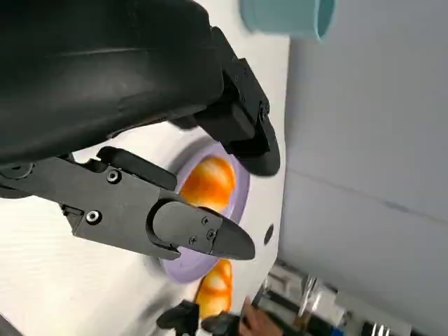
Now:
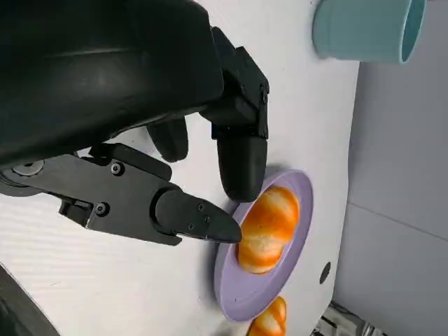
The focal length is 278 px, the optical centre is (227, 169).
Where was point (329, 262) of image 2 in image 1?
[272, 224]
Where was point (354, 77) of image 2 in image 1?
[286, 49]
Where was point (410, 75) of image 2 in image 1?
[335, 48]
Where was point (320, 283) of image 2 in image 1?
[265, 244]
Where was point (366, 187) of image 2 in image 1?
[302, 153]
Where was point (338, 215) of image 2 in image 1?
[278, 180]
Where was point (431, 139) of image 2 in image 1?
[353, 108]
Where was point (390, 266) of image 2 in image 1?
[324, 222]
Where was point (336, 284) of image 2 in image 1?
[280, 243]
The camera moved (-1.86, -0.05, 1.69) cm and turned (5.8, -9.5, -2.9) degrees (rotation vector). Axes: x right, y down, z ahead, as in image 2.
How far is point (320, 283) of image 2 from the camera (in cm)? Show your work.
Same point in image 1: (265, 244)
Lens distortion: small
With the camera's turn undone = (265, 244) rotated by (-5.8, 9.5, 2.9) degrees = (311, 282)
Disparity in x = 311 - 320 = -9 px, too small to triangulate
Depth by eye ~ 62.5 cm
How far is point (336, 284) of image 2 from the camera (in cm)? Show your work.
Same point in image 1: (280, 243)
Lens distortion: small
With the camera's turn undone = (280, 243) rotated by (-5.8, 9.5, 2.9) degrees = (328, 283)
Disparity in x = 328 - 336 = -8 px, too small to triangulate
Depth by eye ~ 74.8 cm
